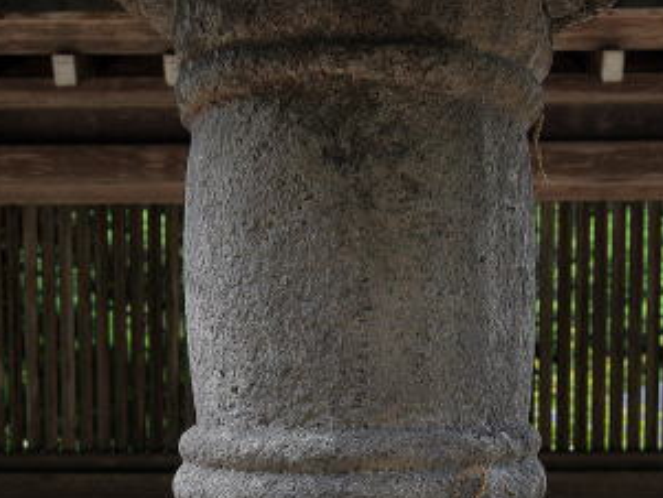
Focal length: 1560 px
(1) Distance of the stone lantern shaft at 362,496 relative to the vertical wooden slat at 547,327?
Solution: 3.27 m
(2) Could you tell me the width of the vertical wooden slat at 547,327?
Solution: 0.03 m
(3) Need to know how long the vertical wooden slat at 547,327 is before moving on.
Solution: 0.74 m
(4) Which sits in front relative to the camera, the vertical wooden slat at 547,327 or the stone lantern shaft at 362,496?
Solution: The stone lantern shaft
